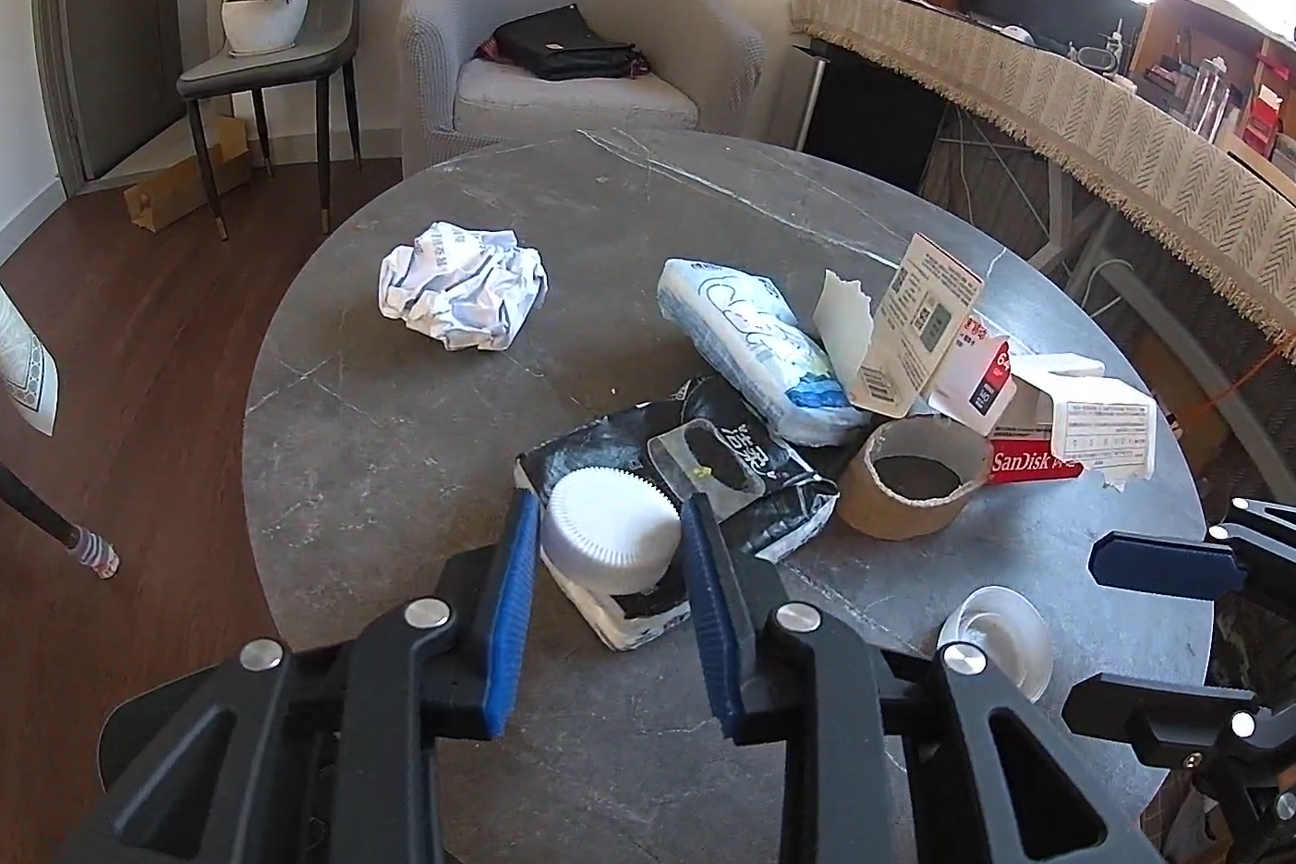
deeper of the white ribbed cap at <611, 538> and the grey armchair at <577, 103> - the grey armchair
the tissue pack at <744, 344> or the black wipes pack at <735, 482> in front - the black wipes pack
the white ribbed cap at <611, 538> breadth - 2.9 cm
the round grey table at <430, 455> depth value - 16.3 cm
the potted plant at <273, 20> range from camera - 95.7 cm
